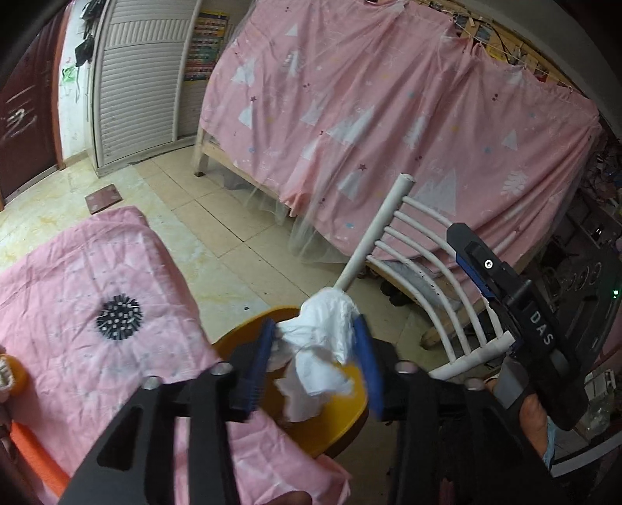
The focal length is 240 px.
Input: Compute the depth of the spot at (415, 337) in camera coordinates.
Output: 50 in
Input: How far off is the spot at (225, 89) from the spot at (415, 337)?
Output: 74 in
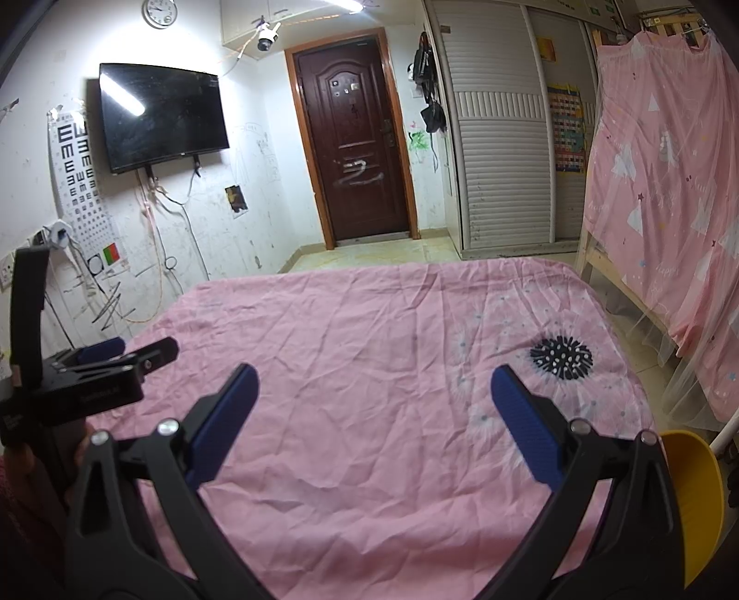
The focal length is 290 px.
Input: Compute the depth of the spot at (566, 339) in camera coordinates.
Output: 8 in
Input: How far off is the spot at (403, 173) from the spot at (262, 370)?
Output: 95 in
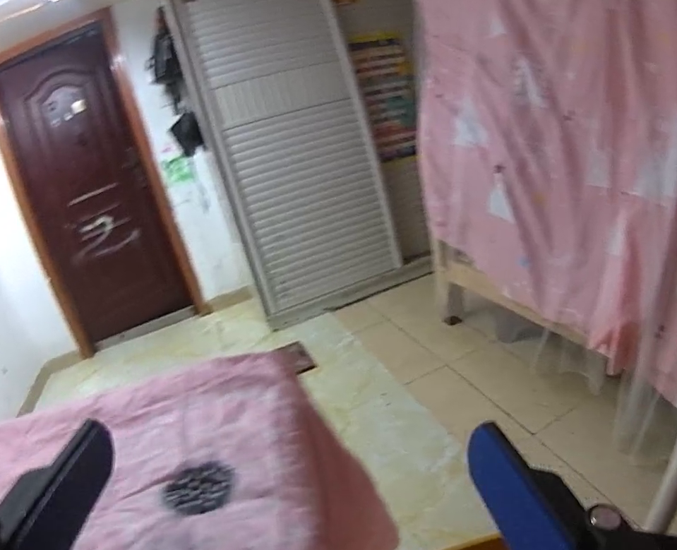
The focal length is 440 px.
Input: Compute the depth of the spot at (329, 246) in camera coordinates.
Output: 87 in
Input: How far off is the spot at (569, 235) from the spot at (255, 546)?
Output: 48 in
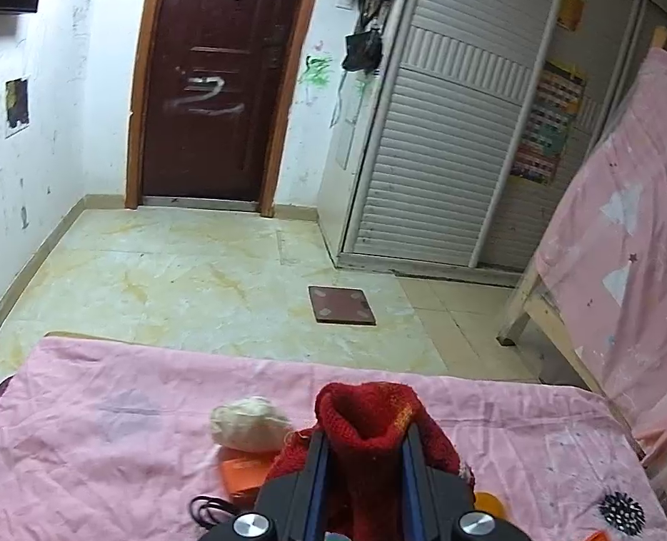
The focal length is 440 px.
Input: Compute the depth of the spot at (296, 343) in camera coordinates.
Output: 64 in
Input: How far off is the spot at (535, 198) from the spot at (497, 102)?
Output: 26 in
